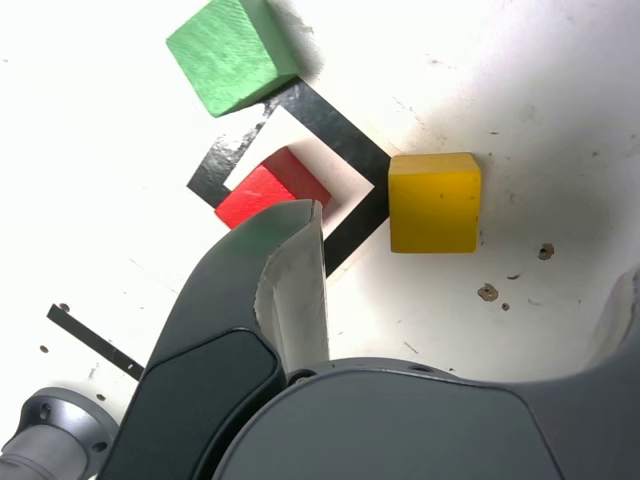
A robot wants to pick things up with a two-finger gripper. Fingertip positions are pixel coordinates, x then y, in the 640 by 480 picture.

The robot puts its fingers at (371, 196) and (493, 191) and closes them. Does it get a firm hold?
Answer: Yes

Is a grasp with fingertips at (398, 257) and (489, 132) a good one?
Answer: Yes

